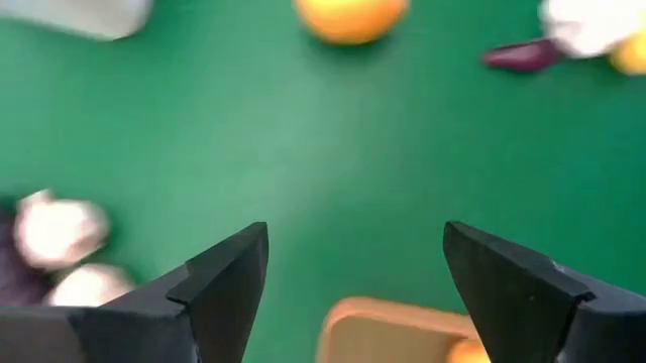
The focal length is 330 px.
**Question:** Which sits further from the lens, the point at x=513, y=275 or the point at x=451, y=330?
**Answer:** The point at x=451, y=330

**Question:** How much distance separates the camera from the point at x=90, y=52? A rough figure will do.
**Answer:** 26 centimetres

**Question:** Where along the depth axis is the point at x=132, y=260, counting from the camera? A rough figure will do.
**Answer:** 25 centimetres

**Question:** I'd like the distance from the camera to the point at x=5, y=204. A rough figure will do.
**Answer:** 25 centimetres

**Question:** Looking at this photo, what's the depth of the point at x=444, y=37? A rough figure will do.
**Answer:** 27 centimetres

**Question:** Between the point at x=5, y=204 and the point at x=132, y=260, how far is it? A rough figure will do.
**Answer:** 11 centimetres

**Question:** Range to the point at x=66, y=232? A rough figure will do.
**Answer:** 22 centimetres

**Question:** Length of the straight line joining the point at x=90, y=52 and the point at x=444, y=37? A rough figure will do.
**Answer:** 29 centimetres

